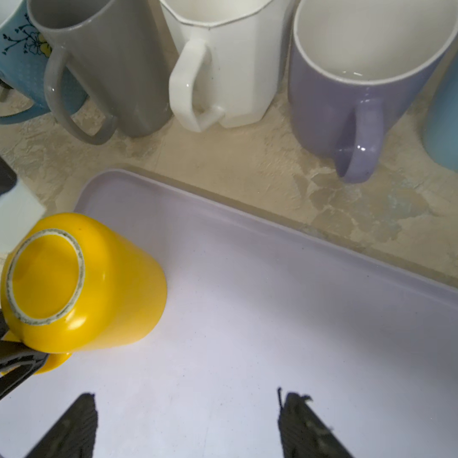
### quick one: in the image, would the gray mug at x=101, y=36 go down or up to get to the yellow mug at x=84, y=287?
down

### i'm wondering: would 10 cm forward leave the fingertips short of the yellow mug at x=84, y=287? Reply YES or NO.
NO

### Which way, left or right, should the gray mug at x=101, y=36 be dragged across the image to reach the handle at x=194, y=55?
right

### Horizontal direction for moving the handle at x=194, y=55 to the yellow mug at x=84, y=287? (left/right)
left

